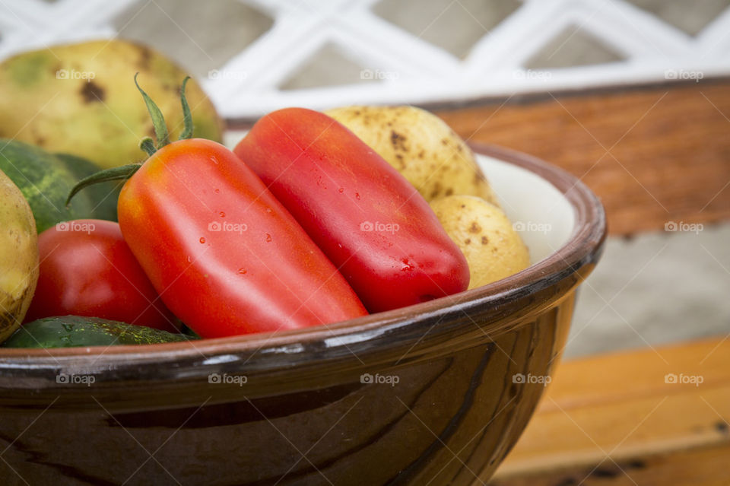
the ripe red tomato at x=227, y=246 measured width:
5 centimeters
